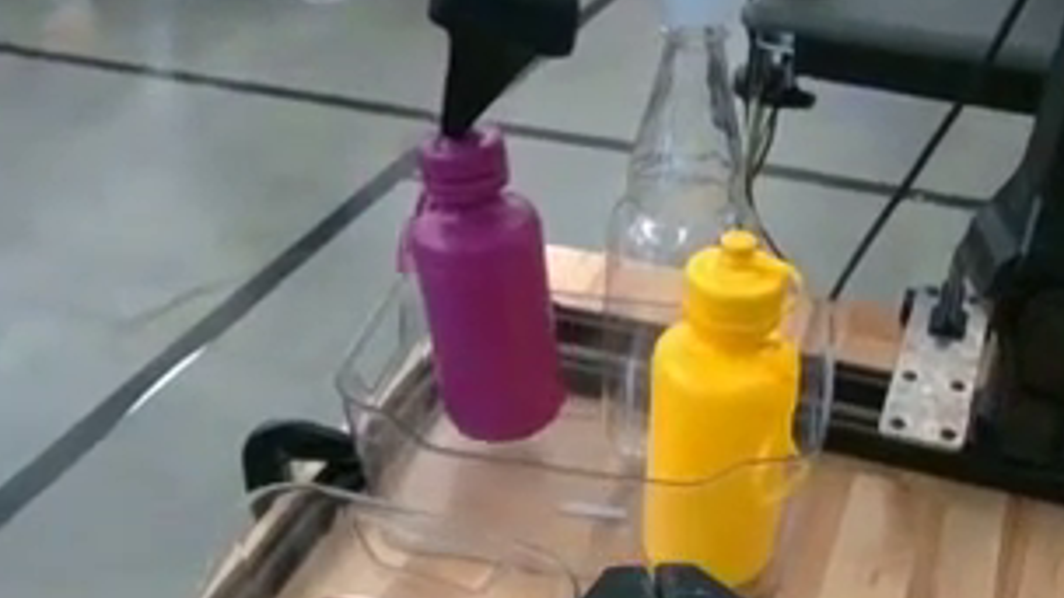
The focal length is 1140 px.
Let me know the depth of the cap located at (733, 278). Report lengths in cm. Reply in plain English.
From the lens, the cap located at (733, 278) is about 51.8 cm away.
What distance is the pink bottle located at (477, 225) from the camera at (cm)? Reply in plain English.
The pink bottle located at (477, 225) has a depth from the camera of 59.0 cm.
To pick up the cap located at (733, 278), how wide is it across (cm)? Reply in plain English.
To grasp the cap located at (733, 278), the gripper must open about 4.6 cm.
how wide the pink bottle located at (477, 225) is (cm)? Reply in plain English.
Measured across, the pink bottle located at (477, 225) comes to 6.8 cm.
